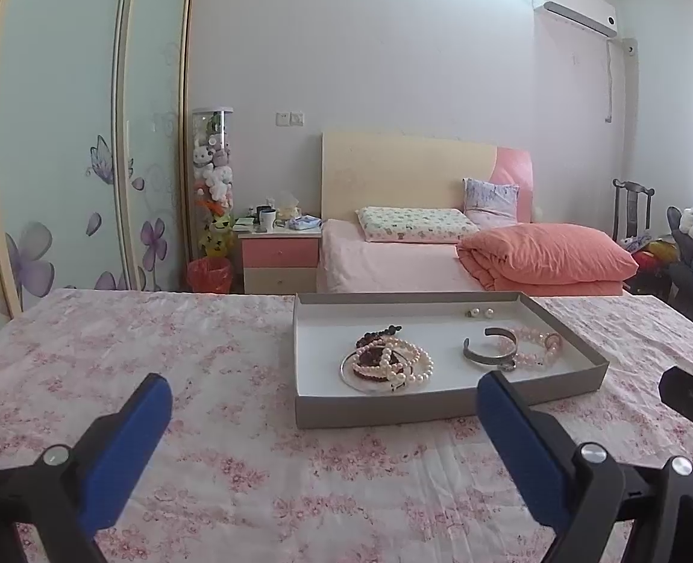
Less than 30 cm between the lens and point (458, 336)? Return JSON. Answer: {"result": false}
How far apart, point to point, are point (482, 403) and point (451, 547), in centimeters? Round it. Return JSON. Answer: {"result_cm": 15}
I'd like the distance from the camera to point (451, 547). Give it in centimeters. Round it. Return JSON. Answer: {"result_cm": 18}
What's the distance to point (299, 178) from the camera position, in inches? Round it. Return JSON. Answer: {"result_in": 89}
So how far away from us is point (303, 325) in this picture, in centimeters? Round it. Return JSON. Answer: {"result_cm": 45}
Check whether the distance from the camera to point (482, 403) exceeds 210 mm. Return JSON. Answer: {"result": false}
